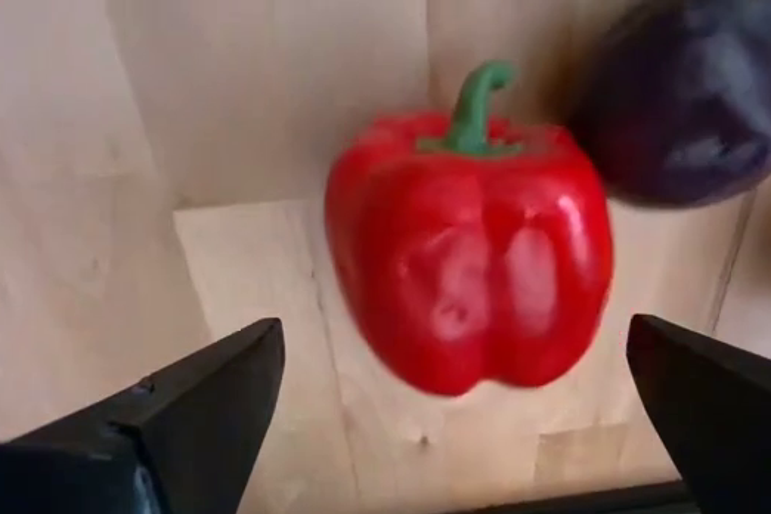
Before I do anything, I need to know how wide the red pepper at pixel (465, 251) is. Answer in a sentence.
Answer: The red pepper at pixel (465, 251) measures 6.8 centimeters across.
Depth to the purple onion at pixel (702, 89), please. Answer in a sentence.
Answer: The camera is separated from the purple onion at pixel (702, 89) by 12.1 centimeters.
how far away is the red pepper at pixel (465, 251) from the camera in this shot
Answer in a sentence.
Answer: Measured from the camera, the red pepper at pixel (465, 251) is 10.9 centimeters away.
